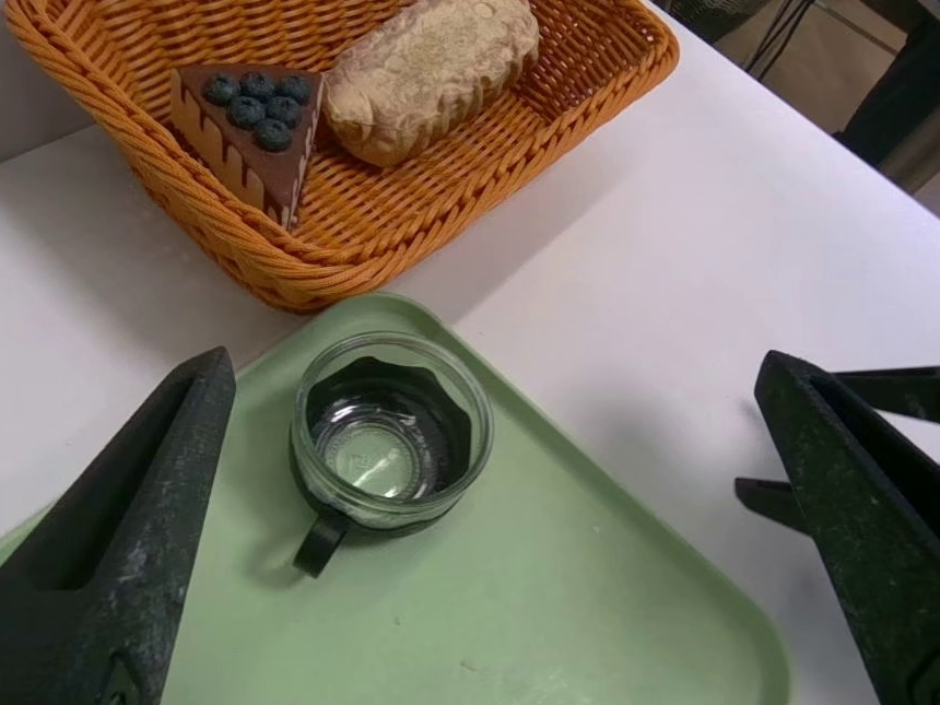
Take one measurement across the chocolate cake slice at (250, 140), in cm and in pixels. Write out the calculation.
Physical size ≈ 6.6 cm
Opposite edges: (175, 127), (311, 152)
Size in the image = √((311 − 175)² + (152 − 127)²) = 138 px
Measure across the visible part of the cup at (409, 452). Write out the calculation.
Physical size ≈ 7.7 cm
Opposite edges: (291, 456), (490, 450)
Size in the image = √((490 − 291)² + (456 − 450)²) = 199 px
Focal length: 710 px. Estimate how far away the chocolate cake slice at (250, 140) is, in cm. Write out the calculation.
Depth = focal length × physical size / size in the image = 710 × 6.6 / 138 = 34.0 cm
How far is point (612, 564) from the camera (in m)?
0.319
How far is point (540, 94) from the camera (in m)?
0.438
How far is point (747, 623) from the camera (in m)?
0.318
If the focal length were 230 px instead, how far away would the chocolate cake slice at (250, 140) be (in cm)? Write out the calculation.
Depth = focal length × physical size / size in the image = 230 × 6.6 / 138 = 11.0 cm
